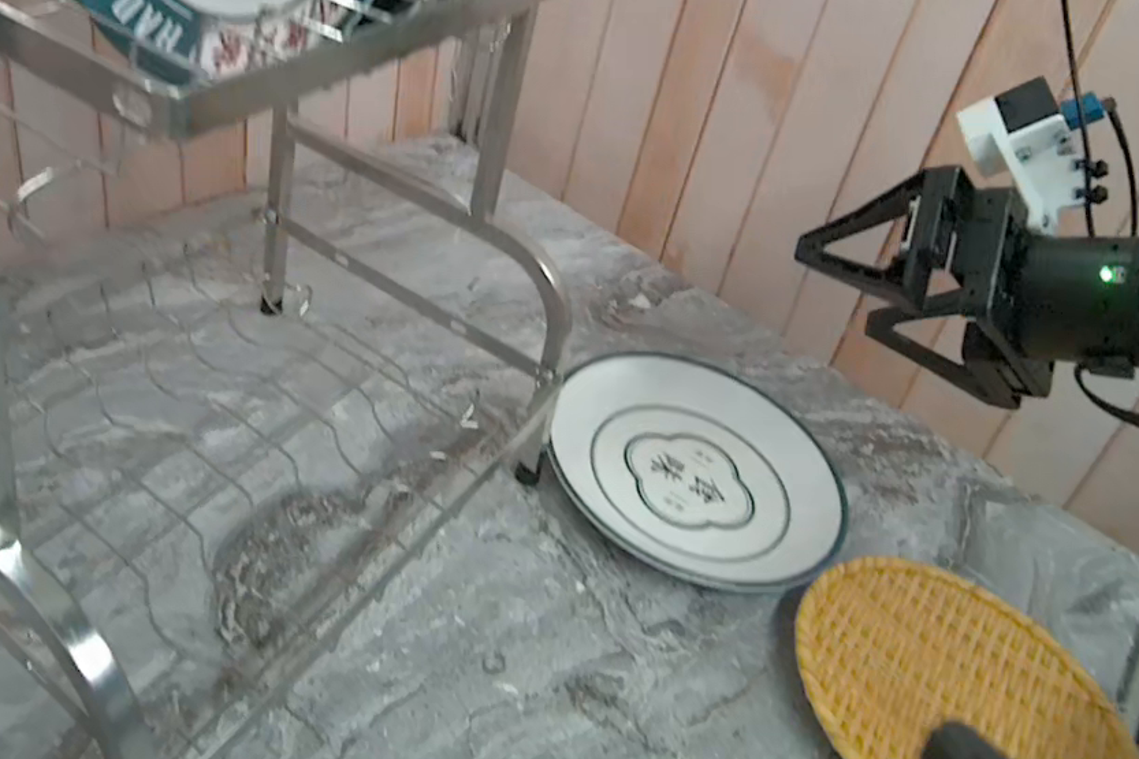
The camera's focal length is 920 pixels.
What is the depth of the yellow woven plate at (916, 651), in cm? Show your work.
True size ≈ 18.1 cm
Opposite edges: (800, 675), (1127, 730)
Apparent size = sqrt((1127 - 800)^2 + (730 - 675)^2) = 332 px
Depth = focal length * true size / apparent size = 920 * 18.1 / 332 = 50.2 cm
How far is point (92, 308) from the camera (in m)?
0.658
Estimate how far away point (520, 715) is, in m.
0.460
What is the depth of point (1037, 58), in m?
0.669
